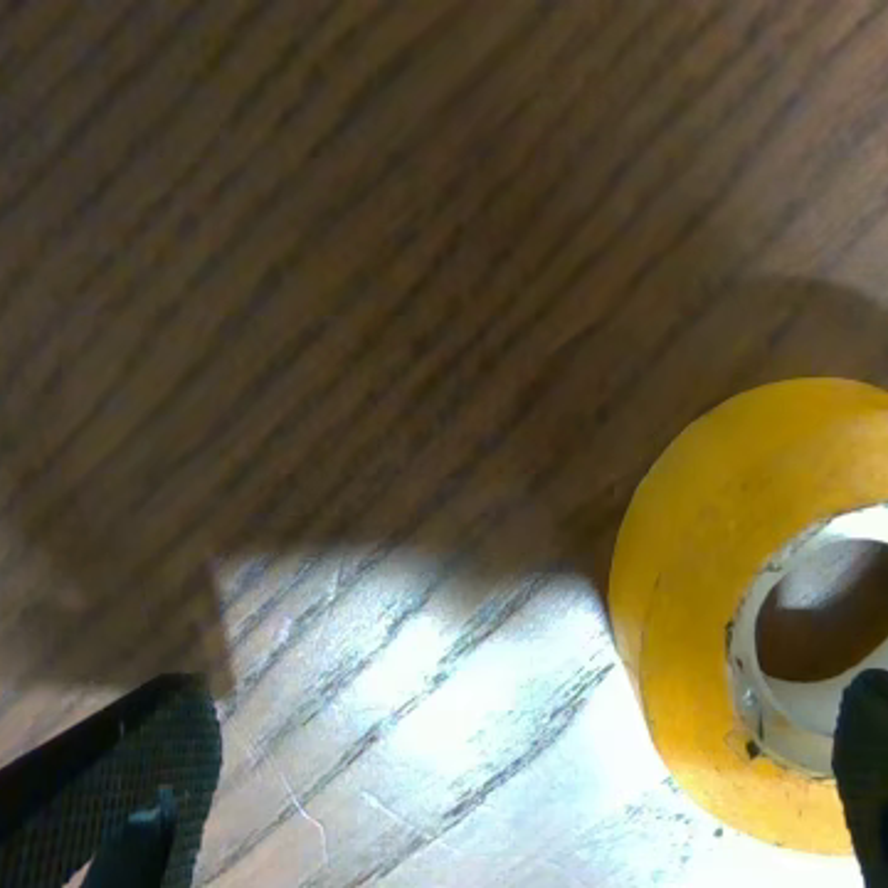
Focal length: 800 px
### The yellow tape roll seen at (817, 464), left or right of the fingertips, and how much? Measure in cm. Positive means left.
-3.1

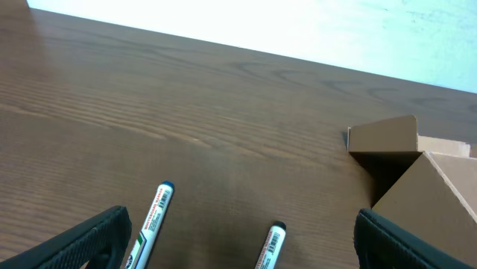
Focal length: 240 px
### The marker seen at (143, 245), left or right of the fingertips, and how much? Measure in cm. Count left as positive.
+8.3

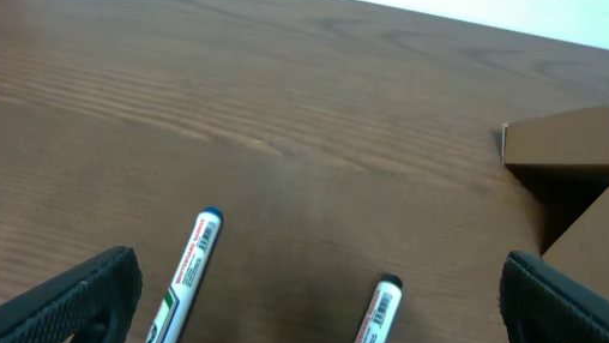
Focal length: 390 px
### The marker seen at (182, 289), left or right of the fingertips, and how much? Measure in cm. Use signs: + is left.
+7.5

